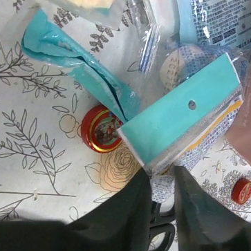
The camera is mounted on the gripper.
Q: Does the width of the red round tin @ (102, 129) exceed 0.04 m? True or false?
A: false
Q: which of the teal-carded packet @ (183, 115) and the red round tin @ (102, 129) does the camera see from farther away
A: red round tin
